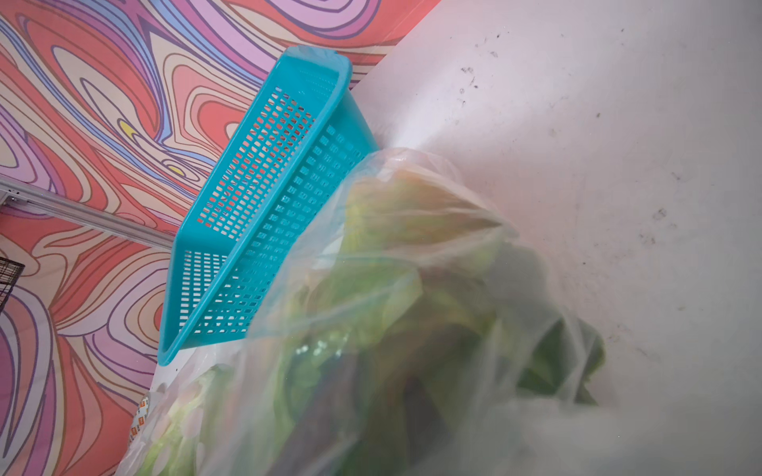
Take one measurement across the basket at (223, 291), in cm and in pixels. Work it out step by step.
True size ≈ 30.8 cm
Opposite edges: (177, 351), (351, 66)
Size in pixels = √((351 − 177)² + (351 − 66)²) = 334 px
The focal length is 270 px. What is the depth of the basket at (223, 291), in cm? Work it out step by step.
Distance = focal length × true size / size in pixels = 270 × 30.8 / 334 = 24.9 cm
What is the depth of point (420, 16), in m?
0.40
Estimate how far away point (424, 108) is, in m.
0.31
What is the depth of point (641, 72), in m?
0.18
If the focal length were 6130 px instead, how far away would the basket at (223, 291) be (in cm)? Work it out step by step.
Distance = focal length × true size / size in pixels = 6130 × 30.8 / 334 = 565.3 cm
